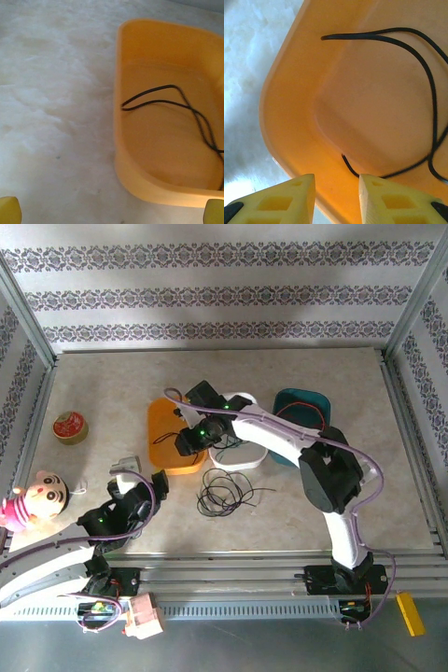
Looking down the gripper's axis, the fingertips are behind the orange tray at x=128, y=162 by 6.0cm.
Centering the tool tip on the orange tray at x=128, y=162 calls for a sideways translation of 1.1cm right.
